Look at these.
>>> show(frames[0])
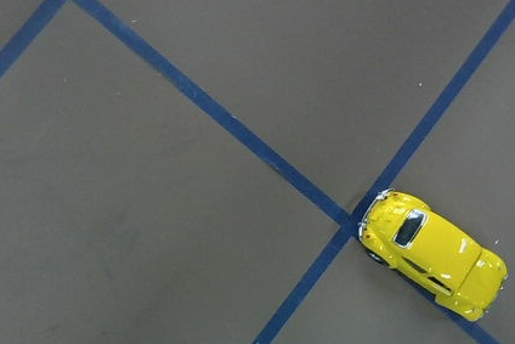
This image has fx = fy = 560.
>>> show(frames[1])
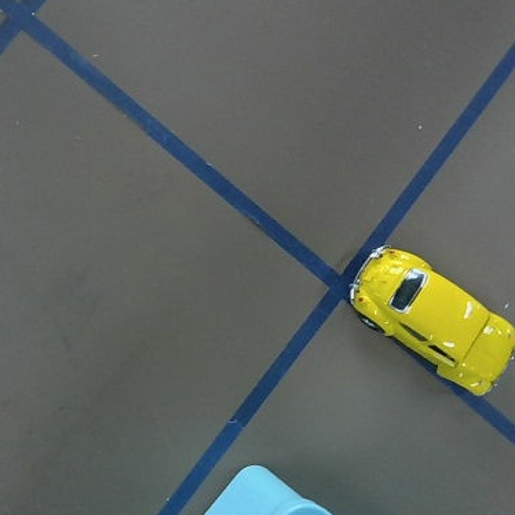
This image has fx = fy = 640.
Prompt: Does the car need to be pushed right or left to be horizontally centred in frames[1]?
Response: left

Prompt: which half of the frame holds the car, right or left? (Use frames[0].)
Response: right

